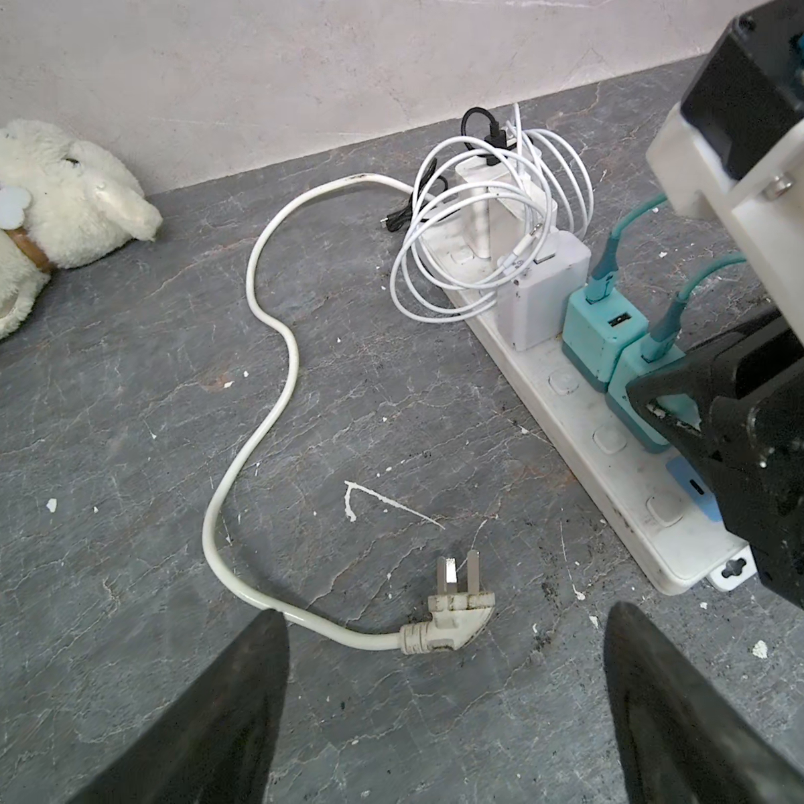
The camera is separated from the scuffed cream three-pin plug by 8.4 inches.
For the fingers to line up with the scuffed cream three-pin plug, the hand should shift 0.3 inches right.
